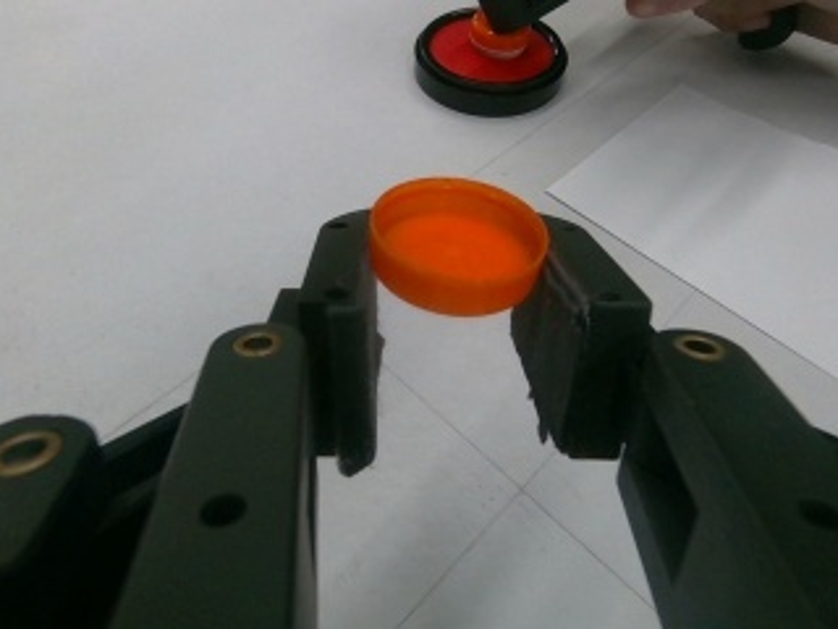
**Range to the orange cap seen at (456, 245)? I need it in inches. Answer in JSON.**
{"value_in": 4.2}

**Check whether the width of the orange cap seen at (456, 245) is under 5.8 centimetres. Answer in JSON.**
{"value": true}

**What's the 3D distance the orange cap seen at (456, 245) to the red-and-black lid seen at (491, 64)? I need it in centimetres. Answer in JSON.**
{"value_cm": 17.2}

